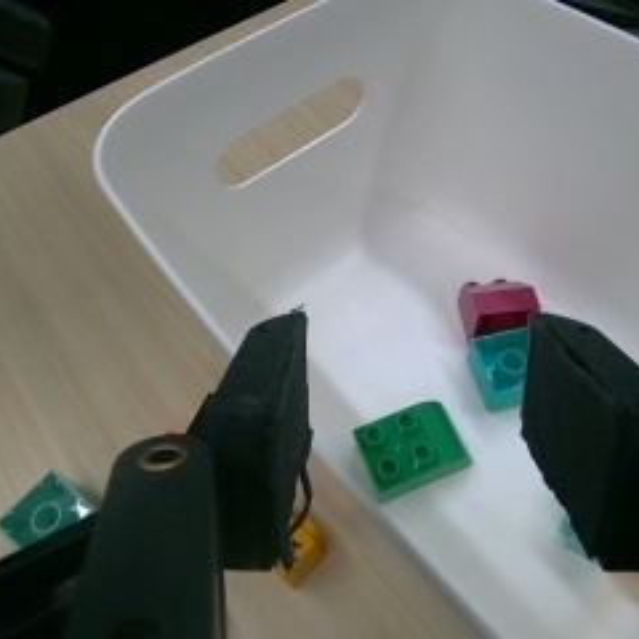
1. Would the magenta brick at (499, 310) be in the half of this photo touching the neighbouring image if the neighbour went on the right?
yes
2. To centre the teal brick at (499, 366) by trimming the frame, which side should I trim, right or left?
left
